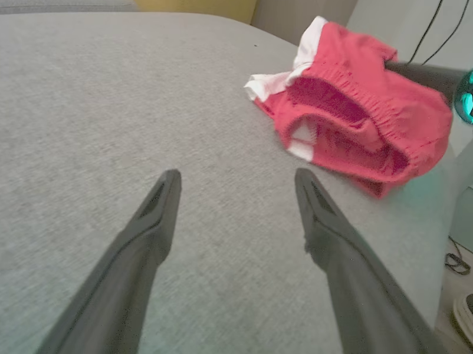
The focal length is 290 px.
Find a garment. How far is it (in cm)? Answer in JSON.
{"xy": [362, 121], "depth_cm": 21.4}
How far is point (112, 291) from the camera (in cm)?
6.0
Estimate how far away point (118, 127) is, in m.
0.18
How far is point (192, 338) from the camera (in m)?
0.11
